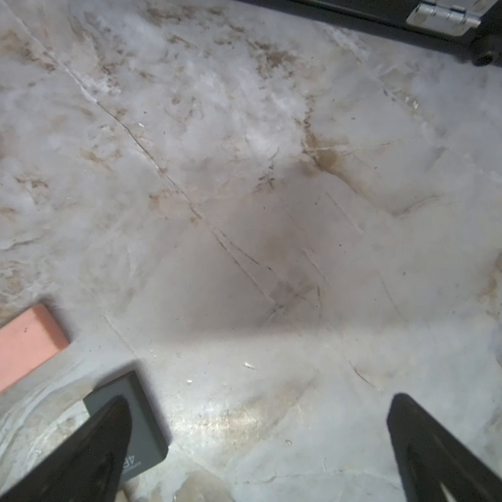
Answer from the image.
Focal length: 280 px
end effector tip to the pink eraser at (x=8, y=352) distance (cm):
13.0
